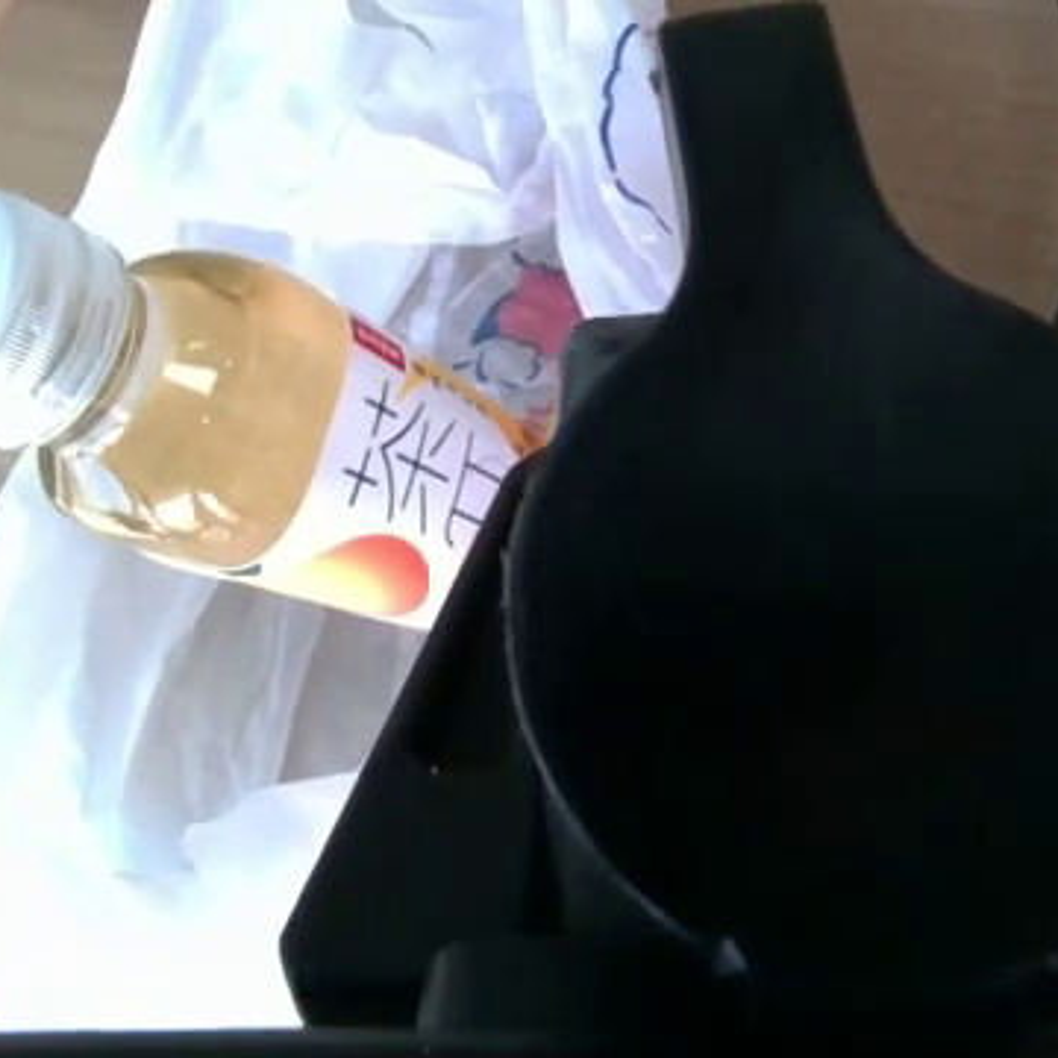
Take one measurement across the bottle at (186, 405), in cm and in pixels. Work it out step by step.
Physical size ≈ 6.1 cm
Opposite edges: (119, 540), (258, 261)
Size in the image = sqrt((258 - 119)^2 + (540 - 261)^2) = 312 px
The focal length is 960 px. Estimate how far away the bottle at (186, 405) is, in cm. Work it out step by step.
Distance from the camera = focal length * physical size / size in the image = 960 * 6.1 / 312 = 18.8 cm
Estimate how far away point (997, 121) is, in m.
0.282
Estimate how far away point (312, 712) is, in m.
0.310
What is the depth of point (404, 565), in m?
0.212
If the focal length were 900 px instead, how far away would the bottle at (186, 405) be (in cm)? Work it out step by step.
Distance from the camera = focal length * physical size / size in the image = 900 * 6.1 / 312 = 17.6 cm
